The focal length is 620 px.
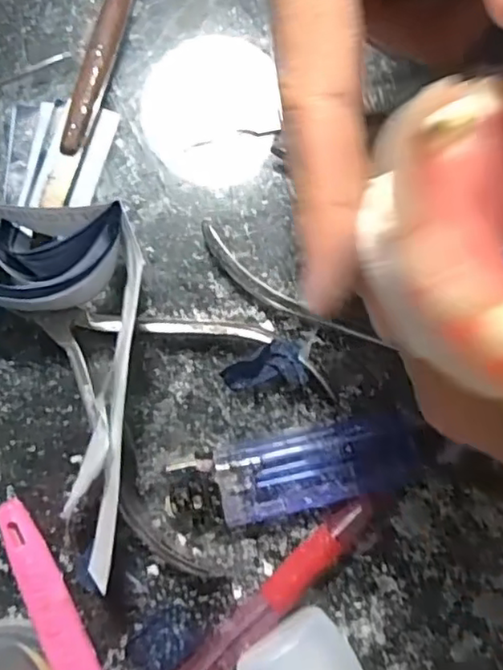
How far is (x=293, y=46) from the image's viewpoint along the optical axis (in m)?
0.105

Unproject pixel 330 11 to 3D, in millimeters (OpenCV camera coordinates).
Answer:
(14, -59, 102)

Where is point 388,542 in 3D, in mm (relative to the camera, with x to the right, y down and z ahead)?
(46, 66, 223)

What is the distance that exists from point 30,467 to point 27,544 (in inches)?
1.02

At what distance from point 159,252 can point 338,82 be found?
0.133 metres

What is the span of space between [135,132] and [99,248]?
2.48 inches

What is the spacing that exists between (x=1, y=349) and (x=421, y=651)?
17.4 cm

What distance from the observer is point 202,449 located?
0.736ft

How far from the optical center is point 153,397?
0.226 m

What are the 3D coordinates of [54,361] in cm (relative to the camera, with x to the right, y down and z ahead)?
(-7.1, 0.7, 22.5)

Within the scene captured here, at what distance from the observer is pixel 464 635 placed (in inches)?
8.75

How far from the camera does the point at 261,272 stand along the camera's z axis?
227mm

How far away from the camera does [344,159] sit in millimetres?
110

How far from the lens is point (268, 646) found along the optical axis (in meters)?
0.210

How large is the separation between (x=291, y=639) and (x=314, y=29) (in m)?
0.180

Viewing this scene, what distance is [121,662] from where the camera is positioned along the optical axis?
0.223 meters

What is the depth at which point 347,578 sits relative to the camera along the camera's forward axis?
22.4cm
